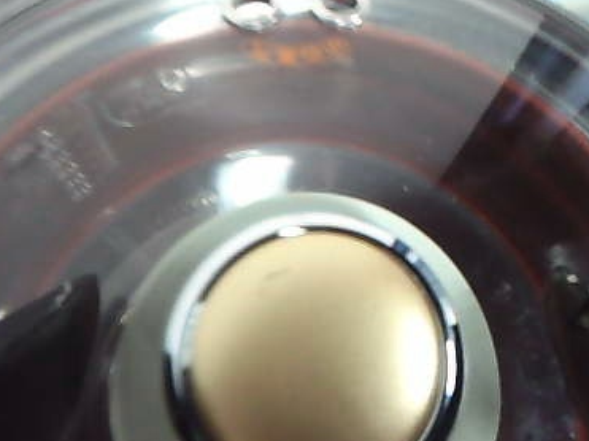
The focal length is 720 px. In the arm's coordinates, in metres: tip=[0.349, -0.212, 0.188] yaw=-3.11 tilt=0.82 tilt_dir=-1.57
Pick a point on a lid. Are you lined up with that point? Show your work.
Lid: at (321, 156)
Spot straight below the gripper: (324, 293)
Error right in the picture ≈ 0.002 m
Error up in the picture ≈ 0.060 m
Picture right, in the arm's axes = (cos(yaw), sin(yaw)) = (cos(-3.11), sin(-3.11)) = (-1.000, -0.032)
Picture up, in the arm's axes = (-sin(yaw), cos(yaw)) = (0.032, -1.000)
Move = error right × picture right + error up × picture up = 0.002 × (-1.000, -0.032) + 0.060 × (0.032, -1.000) = (0.000, -0.060) m
Goal = tip + move = (0.349, -0.212) + (0.000, -0.060) = (0.349, -0.272) m
Length of the move = √(0.000² + (-0.060)²) = 0.060 m
Lined up (within 0.02 m)? 0.060 ≥ 0.02, so no
